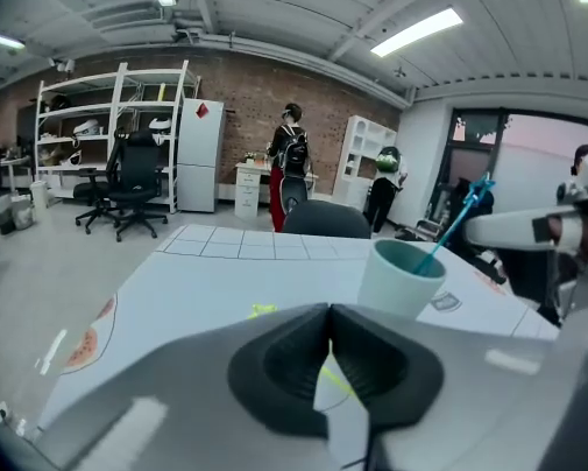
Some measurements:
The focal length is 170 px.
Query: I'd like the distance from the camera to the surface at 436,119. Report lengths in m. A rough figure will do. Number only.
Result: 2.0
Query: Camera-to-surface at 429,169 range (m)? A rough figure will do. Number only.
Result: 2.3
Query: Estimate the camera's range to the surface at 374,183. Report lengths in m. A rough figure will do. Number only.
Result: 2.4
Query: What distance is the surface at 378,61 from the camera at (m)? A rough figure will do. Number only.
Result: 1.8
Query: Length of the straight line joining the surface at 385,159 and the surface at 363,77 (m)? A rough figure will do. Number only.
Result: 1.5
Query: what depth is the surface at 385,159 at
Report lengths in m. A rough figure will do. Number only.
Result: 2.0
